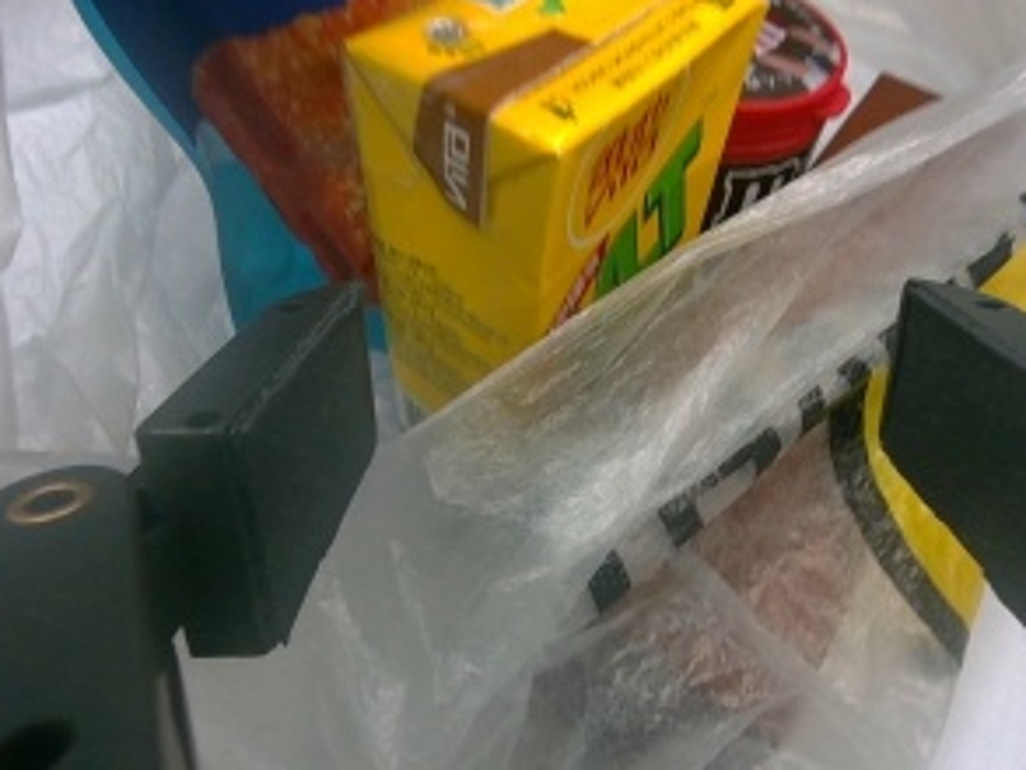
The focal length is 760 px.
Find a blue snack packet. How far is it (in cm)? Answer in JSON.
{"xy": [260, 124], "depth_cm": 13.3}
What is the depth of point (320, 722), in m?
0.143
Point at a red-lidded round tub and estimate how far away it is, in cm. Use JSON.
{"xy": [786, 78], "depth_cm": 17.7}
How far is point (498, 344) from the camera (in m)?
0.138
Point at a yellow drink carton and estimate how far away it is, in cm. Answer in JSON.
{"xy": [548, 148], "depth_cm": 10.5}
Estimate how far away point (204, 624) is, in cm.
7.6
